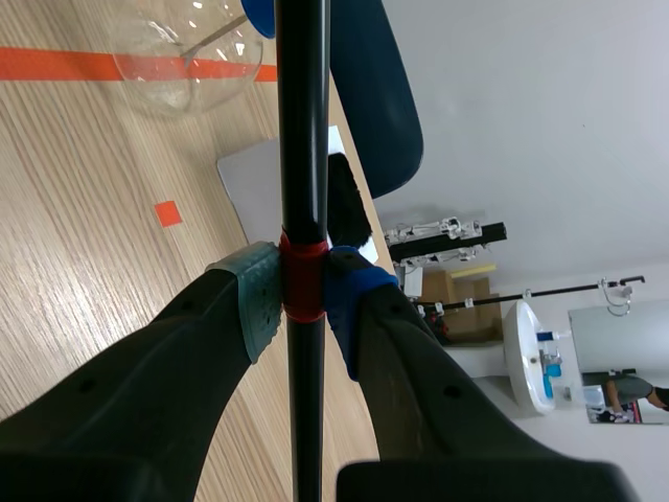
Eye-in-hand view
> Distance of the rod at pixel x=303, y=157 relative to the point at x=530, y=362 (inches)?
About 93.4 in apart.
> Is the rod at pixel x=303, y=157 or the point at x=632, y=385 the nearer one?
The rod at pixel x=303, y=157 is nearer.
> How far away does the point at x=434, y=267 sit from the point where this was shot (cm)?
241.8 cm from the camera.
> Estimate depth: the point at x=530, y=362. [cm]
Somewhere near 215.5 cm.
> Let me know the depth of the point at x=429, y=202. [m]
Close to 1.905 m.
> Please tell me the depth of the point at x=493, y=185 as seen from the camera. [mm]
Close to 1775 mm.
